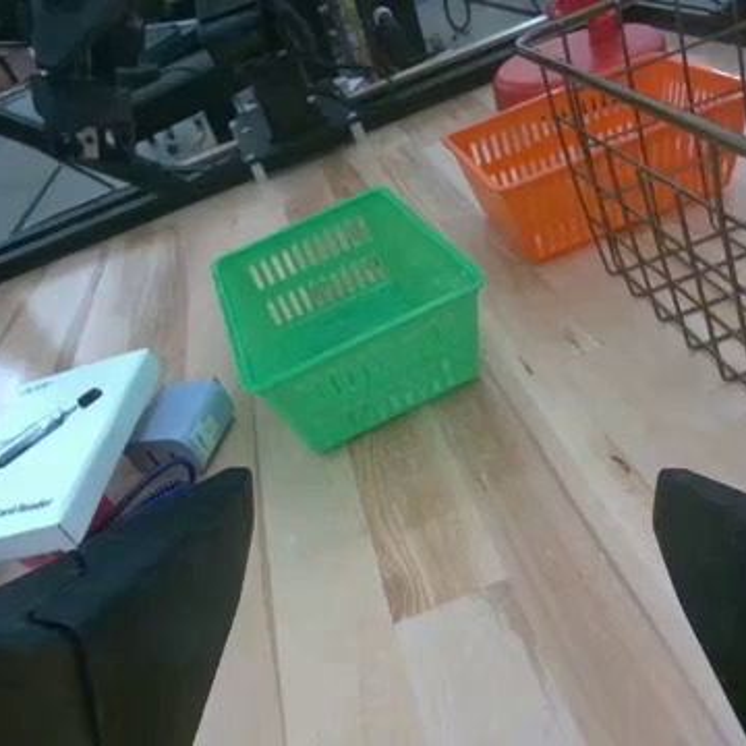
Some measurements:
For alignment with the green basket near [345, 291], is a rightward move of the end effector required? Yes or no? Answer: no
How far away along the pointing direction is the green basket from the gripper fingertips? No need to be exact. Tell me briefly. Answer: Still 31 cm.
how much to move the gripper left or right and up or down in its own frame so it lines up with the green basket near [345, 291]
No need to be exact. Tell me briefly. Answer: Go 4 cm left and 4 cm down.
